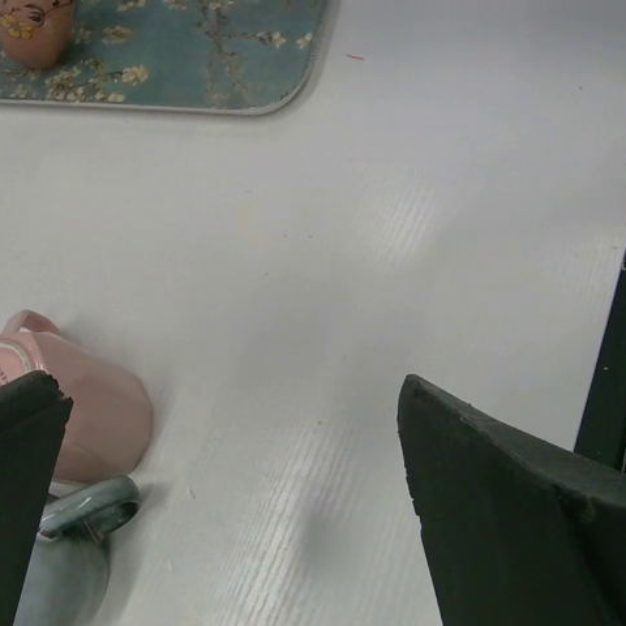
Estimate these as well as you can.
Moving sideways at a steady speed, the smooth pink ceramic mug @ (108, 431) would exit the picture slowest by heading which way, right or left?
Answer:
Right.
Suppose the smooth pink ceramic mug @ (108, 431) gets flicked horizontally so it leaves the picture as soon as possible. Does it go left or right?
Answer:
Left.
